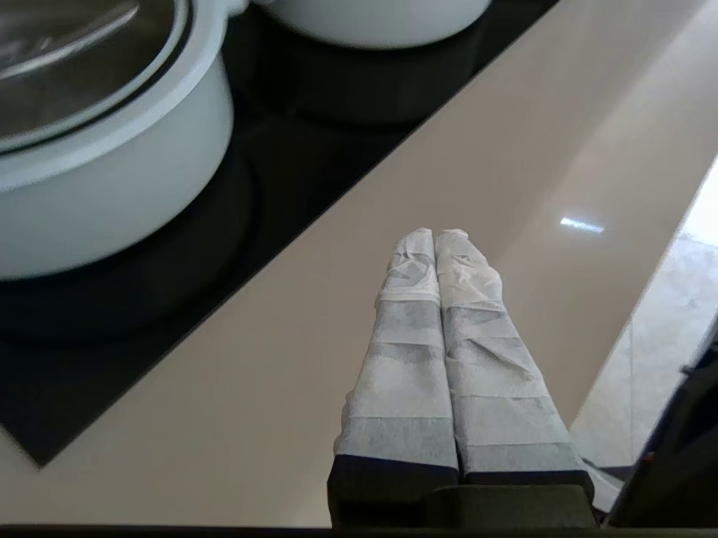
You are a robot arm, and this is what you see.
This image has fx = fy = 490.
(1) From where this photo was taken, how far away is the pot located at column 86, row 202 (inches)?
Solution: 13.8 inches
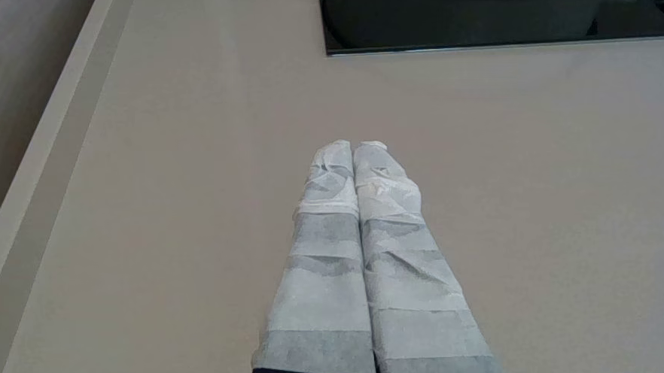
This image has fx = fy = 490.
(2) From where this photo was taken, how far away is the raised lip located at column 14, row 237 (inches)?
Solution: 9.8 inches
